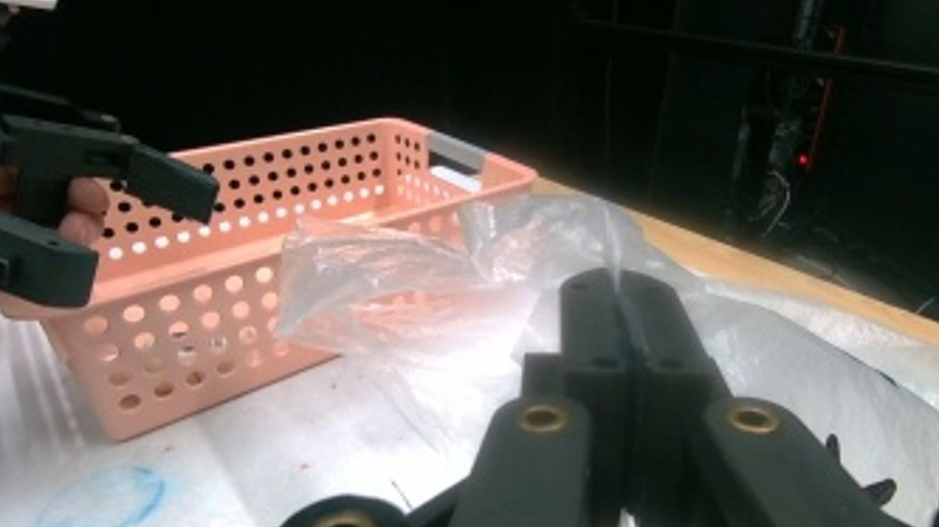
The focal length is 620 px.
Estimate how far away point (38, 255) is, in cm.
19.4
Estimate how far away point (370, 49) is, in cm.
133.3
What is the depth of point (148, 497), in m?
0.280
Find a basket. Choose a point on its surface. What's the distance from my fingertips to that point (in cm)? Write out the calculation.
Where the fingertips would meet: pixel (611, 340), depth ≈ 11.2 cm
Basket: pixel (167, 348), depth ≈ 30.1 cm
Forward = object depth - fingertip depth = 30.1 - 11.2 = 18.9 cm
Right of the fingertips ≈ -20.4 cm
Down from the fingertips ≈ 1.5 cm
Total distance = √(forward² + right² + down²) = √(18.9² + (-20.4)² + 1.5²) = 27.8 cm
